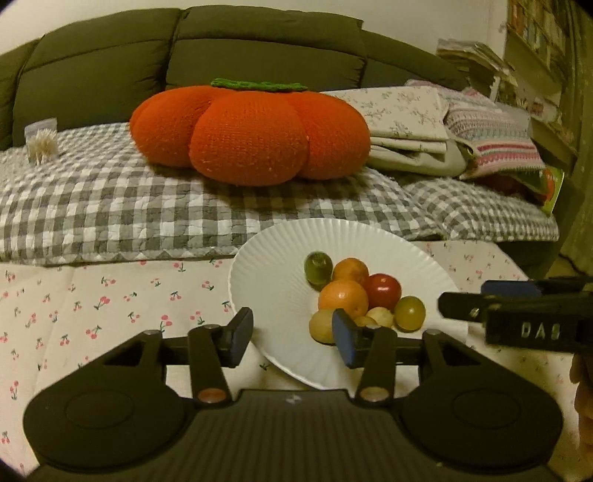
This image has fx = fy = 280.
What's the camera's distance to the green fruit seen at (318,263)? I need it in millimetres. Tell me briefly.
Close to 247 mm.
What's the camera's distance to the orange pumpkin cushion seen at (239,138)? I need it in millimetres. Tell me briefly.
Close to 256 mm.
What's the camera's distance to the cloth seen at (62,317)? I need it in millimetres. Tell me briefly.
Close to 186 mm.
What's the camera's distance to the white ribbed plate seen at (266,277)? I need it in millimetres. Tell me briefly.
Close to 241 mm.
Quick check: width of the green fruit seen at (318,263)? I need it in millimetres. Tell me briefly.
I'd say 26 mm.
